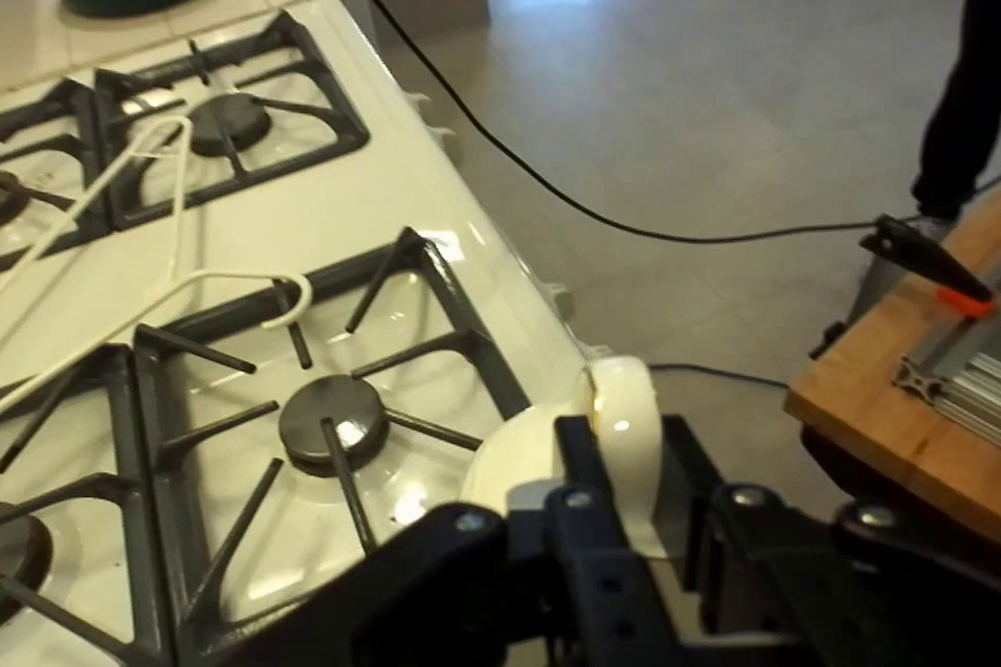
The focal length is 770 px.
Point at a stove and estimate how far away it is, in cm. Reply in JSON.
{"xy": [320, 422], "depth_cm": 49.2}
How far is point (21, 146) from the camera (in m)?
0.838
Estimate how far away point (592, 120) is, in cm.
240.8
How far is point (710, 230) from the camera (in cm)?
201.6
